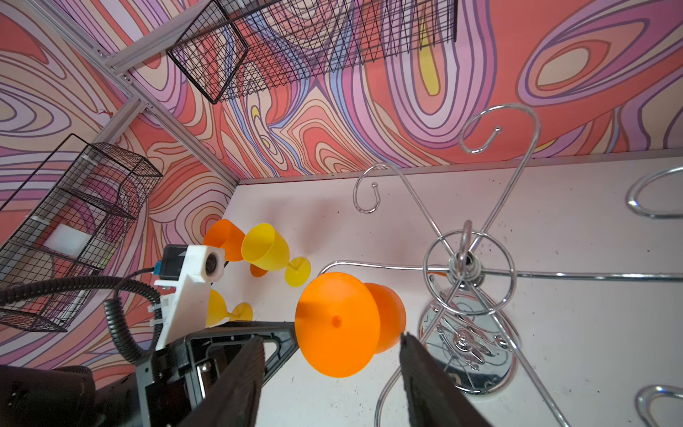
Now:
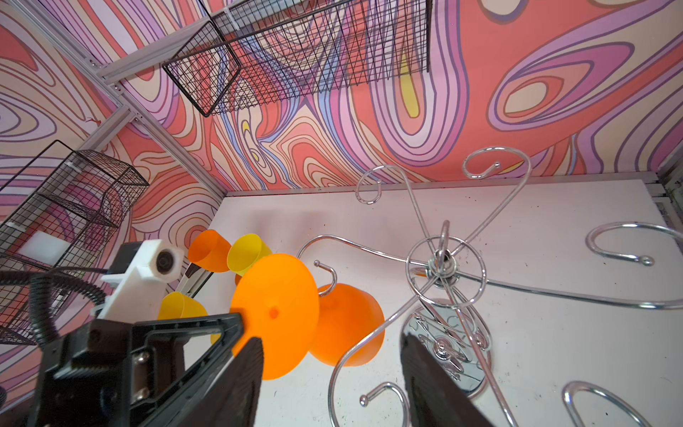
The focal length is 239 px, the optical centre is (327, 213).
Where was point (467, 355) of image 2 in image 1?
[489, 347]
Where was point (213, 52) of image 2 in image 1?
[218, 33]
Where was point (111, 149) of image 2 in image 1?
[124, 141]
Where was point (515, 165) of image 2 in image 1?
[546, 144]
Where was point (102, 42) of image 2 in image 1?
[108, 30]
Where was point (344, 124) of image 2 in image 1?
[357, 106]
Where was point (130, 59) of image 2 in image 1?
[137, 47]
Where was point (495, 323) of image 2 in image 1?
[521, 315]
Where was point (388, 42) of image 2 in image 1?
[407, 10]
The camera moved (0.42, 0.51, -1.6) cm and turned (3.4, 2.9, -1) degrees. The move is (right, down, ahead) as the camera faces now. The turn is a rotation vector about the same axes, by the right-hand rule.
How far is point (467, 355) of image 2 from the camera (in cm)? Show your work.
In image 1: (489, 347)
Lens distortion: small, but non-square pixels can throw off triangulation
Depth ≈ 40.7 cm
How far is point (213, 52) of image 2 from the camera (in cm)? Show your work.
In image 1: (218, 33)
Lens distortion: small, but non-square pixels can throw off triangulation
Depth ≈ 52.6 cm
